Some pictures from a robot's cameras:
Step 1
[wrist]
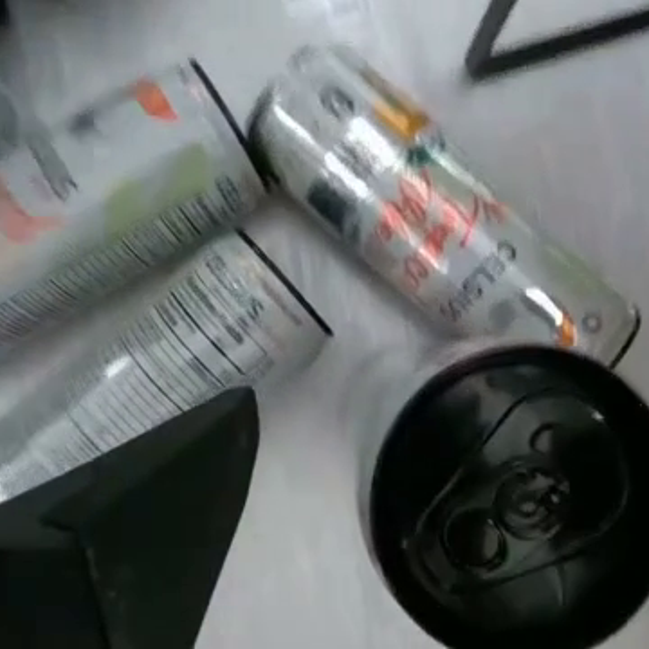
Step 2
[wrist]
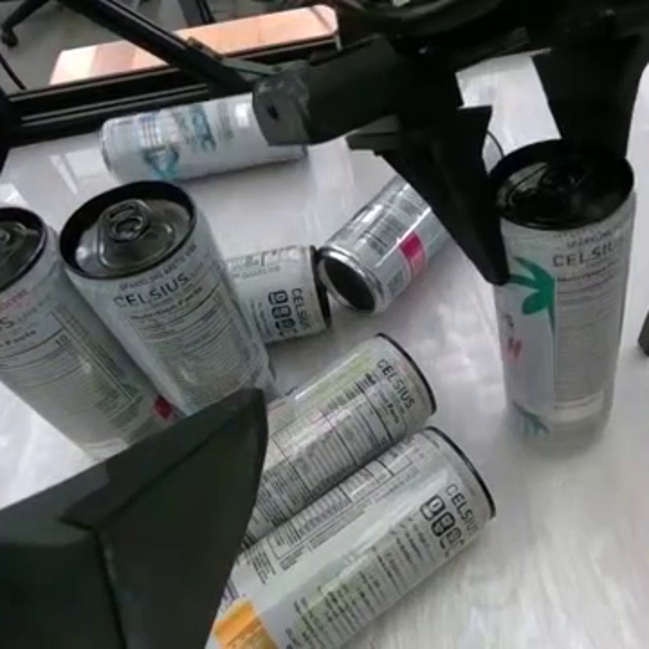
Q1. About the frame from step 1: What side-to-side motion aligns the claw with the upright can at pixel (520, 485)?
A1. Right: 0.9 cm.

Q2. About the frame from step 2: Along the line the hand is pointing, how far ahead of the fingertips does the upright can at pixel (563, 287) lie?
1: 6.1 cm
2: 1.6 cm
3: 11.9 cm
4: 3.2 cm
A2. 3

